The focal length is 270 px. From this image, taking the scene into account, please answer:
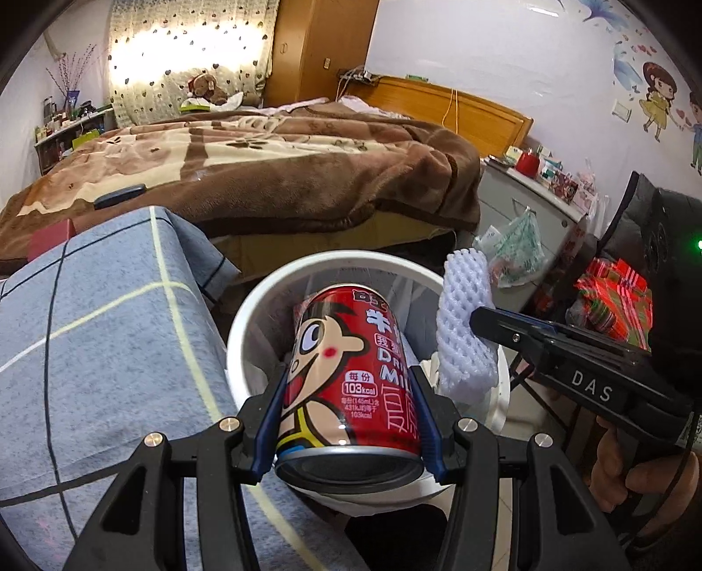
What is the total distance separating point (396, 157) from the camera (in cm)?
72.2

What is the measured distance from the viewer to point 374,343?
9.6 cm

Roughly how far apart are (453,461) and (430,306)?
9.56 inches

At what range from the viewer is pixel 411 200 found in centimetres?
74.4

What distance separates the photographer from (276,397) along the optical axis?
8.8cm

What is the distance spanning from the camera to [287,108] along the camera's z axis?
56.35 inches

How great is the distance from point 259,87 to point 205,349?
8.561 ft

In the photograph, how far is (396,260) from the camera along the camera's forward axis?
0.29 m

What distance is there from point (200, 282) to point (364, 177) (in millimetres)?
483

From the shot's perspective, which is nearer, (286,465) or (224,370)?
(286,465)

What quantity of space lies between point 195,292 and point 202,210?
0.950 ft

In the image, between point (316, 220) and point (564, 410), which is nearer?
point (316, 220)

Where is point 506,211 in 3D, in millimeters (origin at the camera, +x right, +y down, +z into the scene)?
(545, -315, 768)

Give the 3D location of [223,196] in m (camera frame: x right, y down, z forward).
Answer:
(-0.247, -0.215, 0.472)

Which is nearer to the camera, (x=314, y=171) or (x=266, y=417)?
(x=266, y=417)

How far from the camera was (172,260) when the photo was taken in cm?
24.8

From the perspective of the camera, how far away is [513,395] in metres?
0.75
